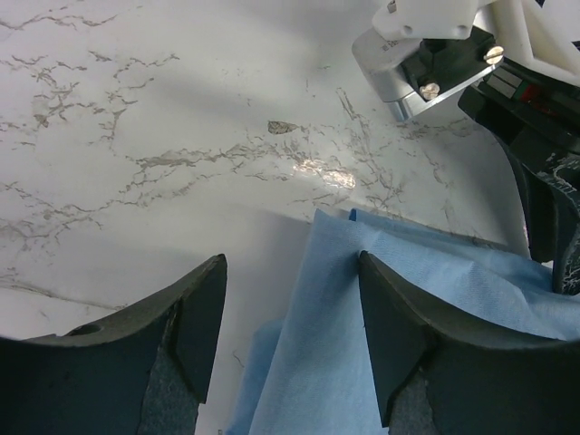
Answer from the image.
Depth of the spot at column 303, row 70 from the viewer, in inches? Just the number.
7.4
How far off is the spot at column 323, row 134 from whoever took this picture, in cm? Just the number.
19.2
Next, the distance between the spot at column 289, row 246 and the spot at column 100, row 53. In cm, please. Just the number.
13.2
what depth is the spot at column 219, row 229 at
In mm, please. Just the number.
183
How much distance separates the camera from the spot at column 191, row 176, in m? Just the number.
0.179
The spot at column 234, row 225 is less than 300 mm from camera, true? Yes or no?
yes
